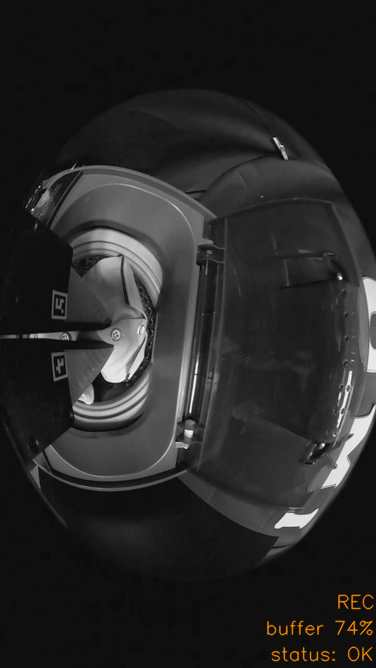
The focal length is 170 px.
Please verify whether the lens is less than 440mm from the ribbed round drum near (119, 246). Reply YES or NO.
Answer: YES
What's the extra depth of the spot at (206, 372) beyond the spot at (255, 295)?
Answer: 33mm behind.
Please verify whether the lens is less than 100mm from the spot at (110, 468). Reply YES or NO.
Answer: NO
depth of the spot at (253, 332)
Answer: Around 167mm.
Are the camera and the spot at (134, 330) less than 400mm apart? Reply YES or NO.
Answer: YES
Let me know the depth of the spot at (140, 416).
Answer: Maybe 236mm.
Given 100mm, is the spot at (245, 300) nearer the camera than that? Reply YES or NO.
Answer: NO
